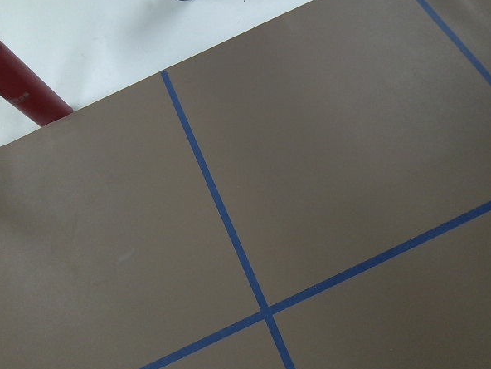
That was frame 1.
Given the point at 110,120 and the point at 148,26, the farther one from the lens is the point at 148,26.
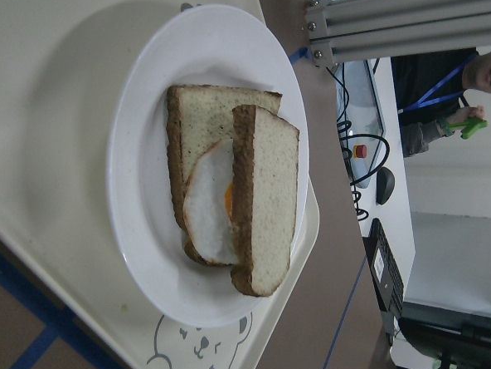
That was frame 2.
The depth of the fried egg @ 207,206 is 26.9cm.
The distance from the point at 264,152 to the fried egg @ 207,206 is 5.5cm.
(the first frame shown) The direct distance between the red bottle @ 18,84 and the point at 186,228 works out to 32.0cm.
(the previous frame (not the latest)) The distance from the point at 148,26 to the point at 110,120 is 23.8cm.
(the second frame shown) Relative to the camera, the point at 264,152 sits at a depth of 26.8cm.
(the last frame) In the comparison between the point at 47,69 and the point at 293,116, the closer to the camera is the point at 47,69.
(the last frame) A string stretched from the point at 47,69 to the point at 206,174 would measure 11.5cm.
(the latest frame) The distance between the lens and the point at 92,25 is 21.7cm.
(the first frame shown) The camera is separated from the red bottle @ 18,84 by 55.5cm.
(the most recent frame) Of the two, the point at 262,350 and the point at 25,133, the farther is the point at 262,350.
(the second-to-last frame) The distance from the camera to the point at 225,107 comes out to 56.4cm.
